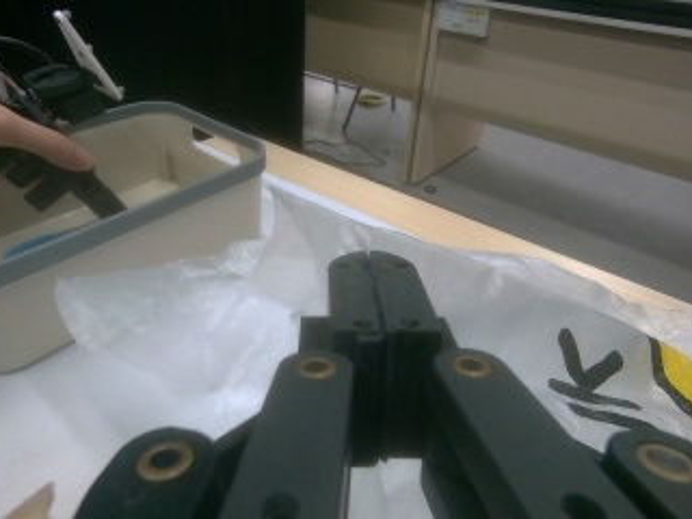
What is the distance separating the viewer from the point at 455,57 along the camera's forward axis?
5.241 ft

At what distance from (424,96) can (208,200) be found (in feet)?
4.971

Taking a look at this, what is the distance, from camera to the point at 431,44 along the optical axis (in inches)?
62.93

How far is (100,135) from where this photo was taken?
0.458 m

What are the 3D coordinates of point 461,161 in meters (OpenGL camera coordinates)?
(0.529, 0.451, -2.181)

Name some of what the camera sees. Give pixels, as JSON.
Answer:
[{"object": "clear plastic bag", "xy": [193, 325]}, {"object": "bin", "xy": [139, 204]}]

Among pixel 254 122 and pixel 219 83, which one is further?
pixel 254 122

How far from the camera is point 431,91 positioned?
1.712m

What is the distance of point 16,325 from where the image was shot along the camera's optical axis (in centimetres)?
28.9

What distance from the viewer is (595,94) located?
1398mm

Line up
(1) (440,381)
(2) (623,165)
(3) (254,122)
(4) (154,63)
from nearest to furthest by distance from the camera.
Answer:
1. (1) (440,381)
2. (4) (154,63)
3. (3) (254,122)
4. (2) (623,165)

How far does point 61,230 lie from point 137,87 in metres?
0.812

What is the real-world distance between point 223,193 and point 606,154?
56.59 inches

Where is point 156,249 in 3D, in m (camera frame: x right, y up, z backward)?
(-0.143, 0.007, -0.349)

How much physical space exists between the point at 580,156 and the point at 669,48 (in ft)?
3.504

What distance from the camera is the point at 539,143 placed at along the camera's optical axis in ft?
7.732

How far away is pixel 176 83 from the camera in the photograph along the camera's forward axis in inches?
47.51

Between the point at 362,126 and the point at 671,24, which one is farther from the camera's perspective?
the point at 362,126
